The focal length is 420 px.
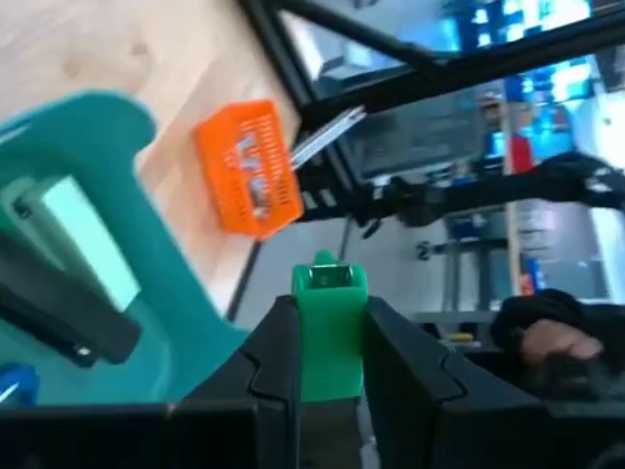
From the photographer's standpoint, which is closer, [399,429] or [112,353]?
[399,429]

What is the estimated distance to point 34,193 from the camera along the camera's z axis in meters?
0.268

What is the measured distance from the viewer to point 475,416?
50 millimetres

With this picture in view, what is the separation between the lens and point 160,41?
0.443 metres

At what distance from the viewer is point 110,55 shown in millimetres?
382

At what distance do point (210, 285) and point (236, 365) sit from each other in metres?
0.416

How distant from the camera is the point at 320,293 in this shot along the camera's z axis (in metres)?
0.100

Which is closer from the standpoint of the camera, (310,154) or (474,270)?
(310,154)

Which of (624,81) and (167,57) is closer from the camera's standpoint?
(167,57)

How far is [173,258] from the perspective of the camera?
34.9 cm

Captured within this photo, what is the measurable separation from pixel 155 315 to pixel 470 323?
321.8 centimetres

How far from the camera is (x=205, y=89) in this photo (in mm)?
500

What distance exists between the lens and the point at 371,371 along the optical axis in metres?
0.088

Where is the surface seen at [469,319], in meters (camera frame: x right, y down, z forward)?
(1.191, 0.652, 3.277)

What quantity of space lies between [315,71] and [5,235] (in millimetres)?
631

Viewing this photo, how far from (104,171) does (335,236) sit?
8.386 feet

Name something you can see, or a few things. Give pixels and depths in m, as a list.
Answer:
- green tape roll (327, 325): 0.101 m

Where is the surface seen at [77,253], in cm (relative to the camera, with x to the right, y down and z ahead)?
(-16.3, 1.3, 28.2)
